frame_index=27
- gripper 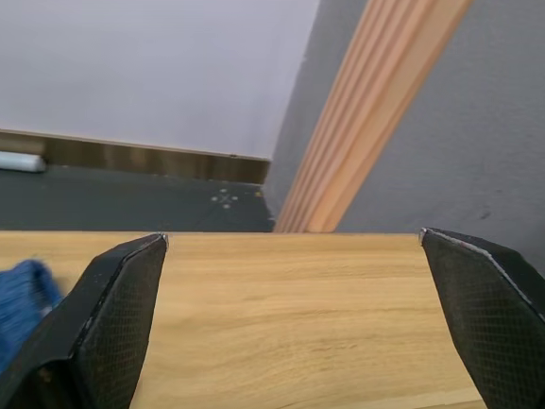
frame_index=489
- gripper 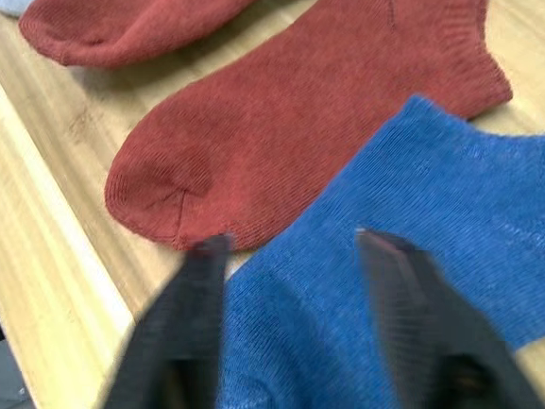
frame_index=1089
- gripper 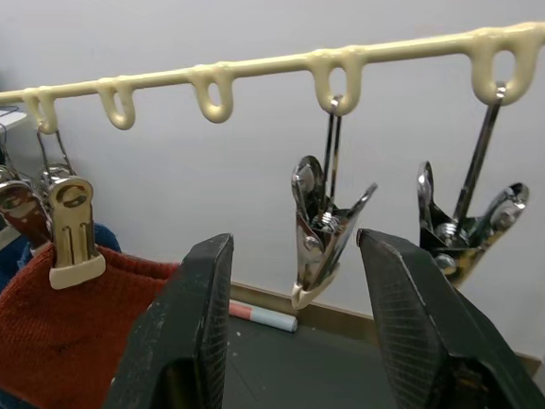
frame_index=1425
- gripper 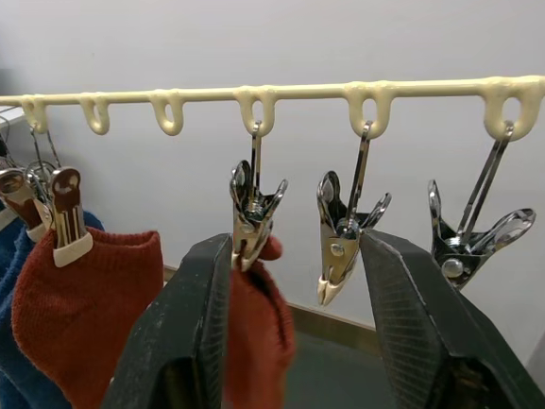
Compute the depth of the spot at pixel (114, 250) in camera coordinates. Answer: 0.202 m.
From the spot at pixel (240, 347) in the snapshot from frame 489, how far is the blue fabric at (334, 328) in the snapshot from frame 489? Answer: 0.032 m.
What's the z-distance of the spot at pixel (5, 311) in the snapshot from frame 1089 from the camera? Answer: 0.138 m.
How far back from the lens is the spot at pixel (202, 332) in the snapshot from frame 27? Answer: 0.191 m.
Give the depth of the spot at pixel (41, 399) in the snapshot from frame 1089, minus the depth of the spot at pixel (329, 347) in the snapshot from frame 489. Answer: 0.039 m.
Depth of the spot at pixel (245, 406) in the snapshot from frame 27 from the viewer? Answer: 0.173 m.
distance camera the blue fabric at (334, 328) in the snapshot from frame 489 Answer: 0.122 m.
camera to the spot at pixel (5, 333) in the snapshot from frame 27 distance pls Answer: 0.148 m.
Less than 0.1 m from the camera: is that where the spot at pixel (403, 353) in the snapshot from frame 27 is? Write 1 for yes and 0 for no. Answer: 0
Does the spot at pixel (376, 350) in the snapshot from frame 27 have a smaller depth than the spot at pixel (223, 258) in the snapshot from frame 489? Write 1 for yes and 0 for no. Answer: 0
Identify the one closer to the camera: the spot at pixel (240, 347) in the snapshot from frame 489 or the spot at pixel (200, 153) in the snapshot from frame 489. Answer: The spot at pixel (240, 347) in the snapshot from frame 489.
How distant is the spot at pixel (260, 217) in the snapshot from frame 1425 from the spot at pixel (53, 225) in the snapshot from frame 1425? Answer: 0.104 m.
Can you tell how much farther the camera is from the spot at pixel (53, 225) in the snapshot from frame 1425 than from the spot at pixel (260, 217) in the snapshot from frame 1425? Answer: 0.026 m.
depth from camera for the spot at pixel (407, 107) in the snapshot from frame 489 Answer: 0.145 m.
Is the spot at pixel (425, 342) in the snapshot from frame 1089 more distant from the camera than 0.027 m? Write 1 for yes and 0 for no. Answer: 1
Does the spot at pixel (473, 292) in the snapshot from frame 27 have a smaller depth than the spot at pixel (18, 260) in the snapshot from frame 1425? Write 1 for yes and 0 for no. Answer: 1
